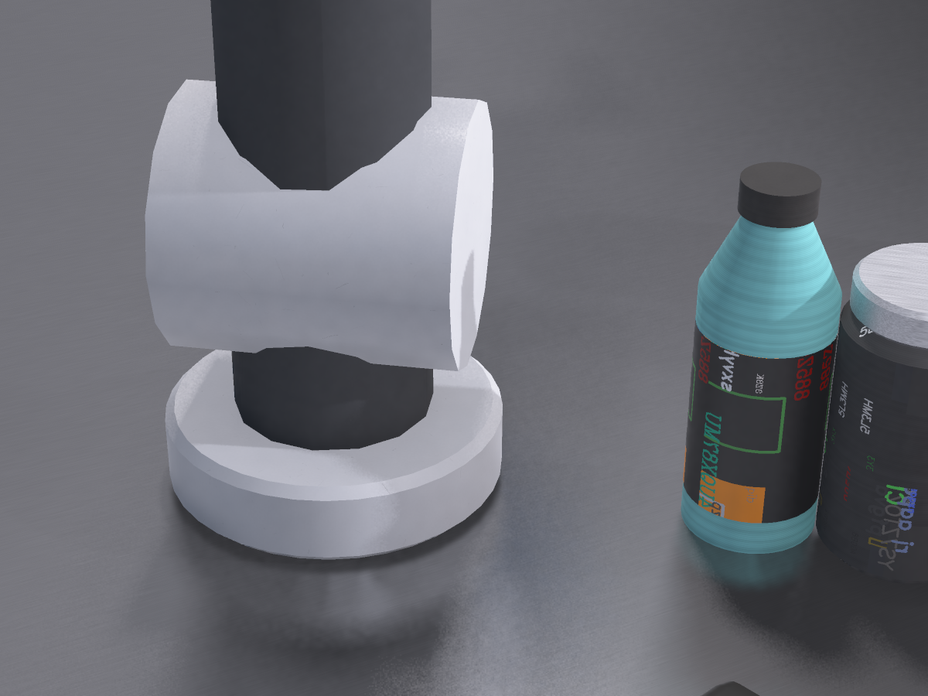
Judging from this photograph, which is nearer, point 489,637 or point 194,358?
point 489,637

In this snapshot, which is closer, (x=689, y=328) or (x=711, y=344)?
(x=711, y=344)

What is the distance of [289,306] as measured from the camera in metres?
0.709

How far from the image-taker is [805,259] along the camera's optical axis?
2.300ft

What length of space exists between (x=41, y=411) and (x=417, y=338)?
219 mm

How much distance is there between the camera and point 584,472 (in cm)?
80.4

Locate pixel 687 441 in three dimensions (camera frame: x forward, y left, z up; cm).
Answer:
(75.6, -9.0, -3.7)

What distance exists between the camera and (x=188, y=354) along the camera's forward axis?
0.887 meters

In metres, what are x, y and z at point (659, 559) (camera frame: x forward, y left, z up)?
(0.750, -0.078, -0.084)

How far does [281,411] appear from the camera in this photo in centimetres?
75.0

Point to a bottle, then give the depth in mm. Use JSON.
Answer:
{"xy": [762, 370], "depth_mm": 711}

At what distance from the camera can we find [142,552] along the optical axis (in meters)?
0.753

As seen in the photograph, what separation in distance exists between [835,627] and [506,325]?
0.259 metres

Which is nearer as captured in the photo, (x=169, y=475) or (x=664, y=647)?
(x=664, y=647)

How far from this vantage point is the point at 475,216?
0.742m

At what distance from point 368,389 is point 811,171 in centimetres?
19.0

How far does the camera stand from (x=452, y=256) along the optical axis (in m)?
0.691

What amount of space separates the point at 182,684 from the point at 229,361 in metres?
0.174
